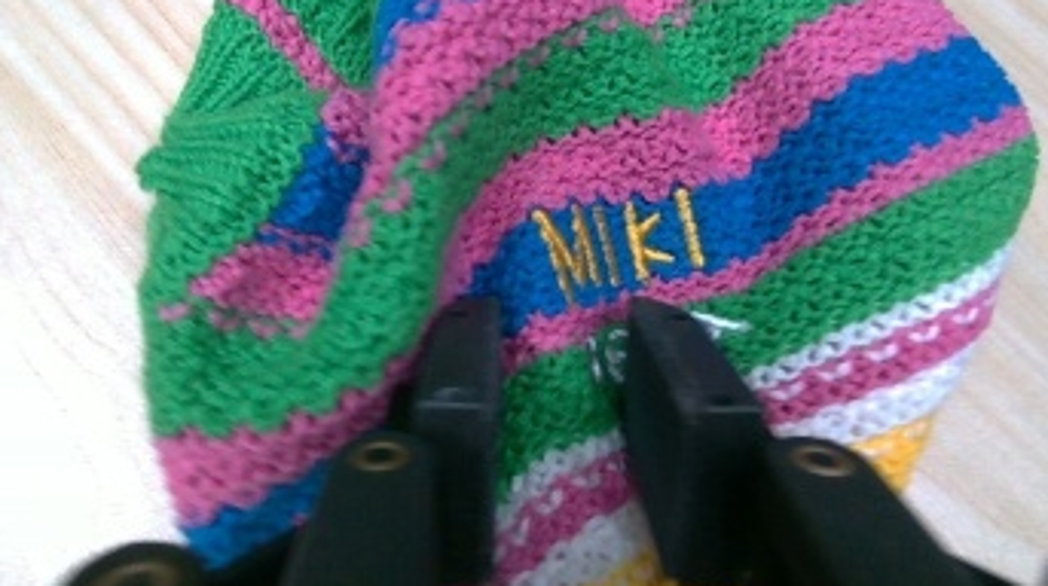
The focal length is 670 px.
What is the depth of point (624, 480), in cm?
9.2
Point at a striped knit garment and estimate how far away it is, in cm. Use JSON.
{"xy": [612, 166], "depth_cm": 9.9}
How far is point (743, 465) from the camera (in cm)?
6.9
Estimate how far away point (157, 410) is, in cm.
8.7
